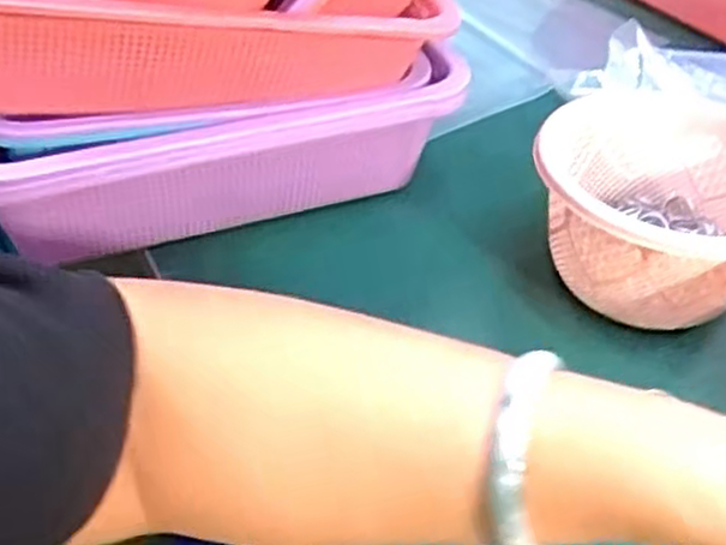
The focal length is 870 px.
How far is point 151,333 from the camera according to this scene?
0.938 feet

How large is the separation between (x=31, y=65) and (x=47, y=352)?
0.723ft

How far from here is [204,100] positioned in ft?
1.58

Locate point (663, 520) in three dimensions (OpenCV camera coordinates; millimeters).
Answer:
(89, 74, 257)

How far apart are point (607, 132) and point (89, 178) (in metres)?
0.30

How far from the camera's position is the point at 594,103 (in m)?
0.52

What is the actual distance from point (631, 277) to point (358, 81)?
18.7 cm

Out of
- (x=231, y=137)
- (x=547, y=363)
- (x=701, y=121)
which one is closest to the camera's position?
(x=547, y=363)

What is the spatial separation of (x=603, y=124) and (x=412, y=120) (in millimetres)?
119

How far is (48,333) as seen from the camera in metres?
0.26

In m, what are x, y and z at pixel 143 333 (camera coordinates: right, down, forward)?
(-0.071, 0.020, 0.286)

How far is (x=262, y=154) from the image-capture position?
0.48 meters

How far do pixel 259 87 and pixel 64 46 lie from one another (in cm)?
10.5

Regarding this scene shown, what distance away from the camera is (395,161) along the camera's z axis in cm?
54.9

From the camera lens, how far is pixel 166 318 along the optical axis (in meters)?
0.29

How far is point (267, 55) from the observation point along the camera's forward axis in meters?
0.46

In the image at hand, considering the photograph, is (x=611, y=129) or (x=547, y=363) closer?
(x=547, y=363)

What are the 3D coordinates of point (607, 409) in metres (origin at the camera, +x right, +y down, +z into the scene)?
(0.075, 0.042, 0.267)

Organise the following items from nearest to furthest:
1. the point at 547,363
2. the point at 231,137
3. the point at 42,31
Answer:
the point at 547,363 < the point at 42,31 < the point at 231,137

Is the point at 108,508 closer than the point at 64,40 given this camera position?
Yes

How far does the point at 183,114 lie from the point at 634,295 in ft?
0.85

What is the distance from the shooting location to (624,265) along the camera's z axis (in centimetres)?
44.9

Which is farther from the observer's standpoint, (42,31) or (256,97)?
(256,97)
